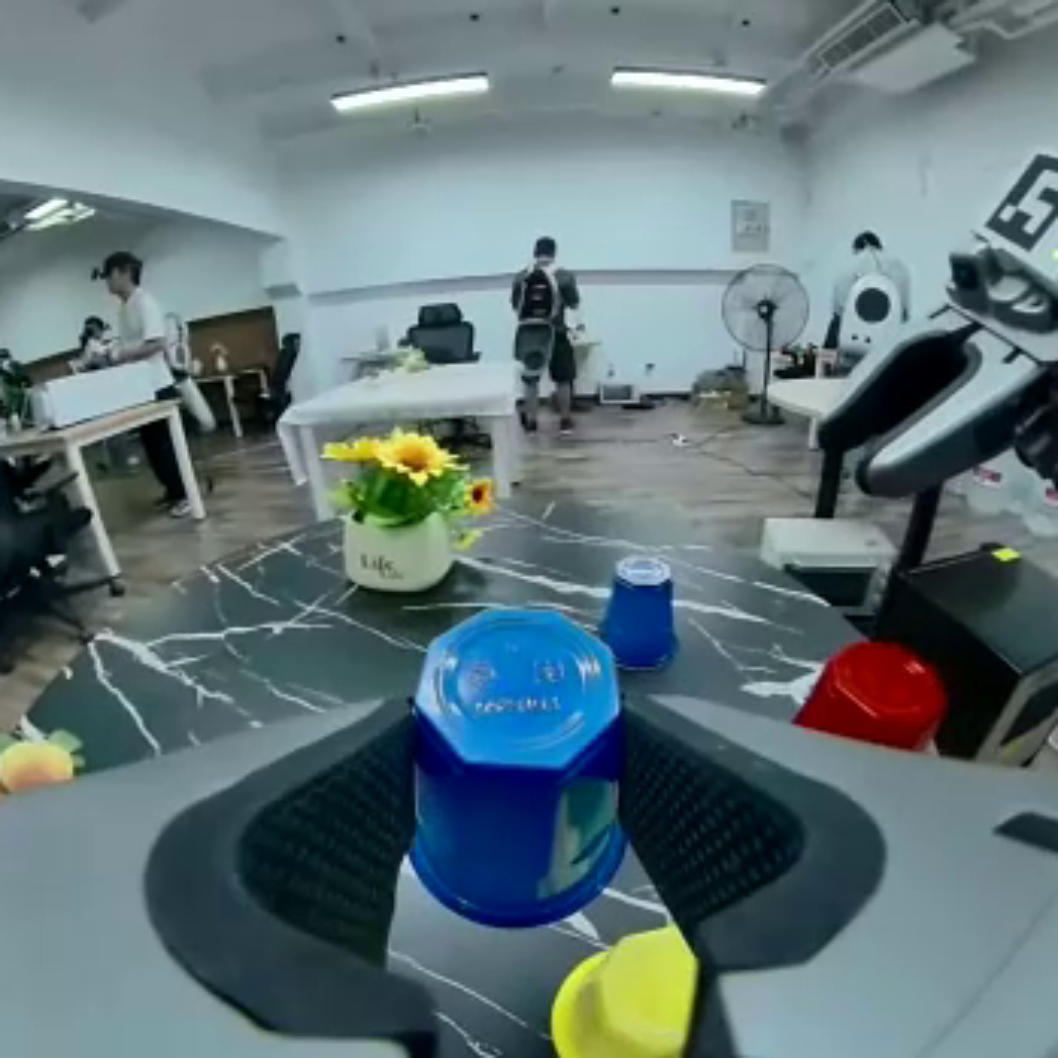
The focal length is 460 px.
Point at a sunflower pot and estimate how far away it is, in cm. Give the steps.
Pixel: (407, 559)
Endpoints: (344, 556), (450, 552)
Size in pixels = sqrt((450 - 344)**2 + (556 - 552)**2) = 106 px
Physical size ~ 12.2 cm
Depth = focal length * physical size / size in pixels = 460 * 12.2 / 106 = 52.9 cm
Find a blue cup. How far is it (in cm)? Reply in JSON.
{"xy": [516, 753], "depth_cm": 8.3}
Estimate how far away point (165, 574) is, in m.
1.965
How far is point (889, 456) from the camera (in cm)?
17.9
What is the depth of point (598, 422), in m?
4.468
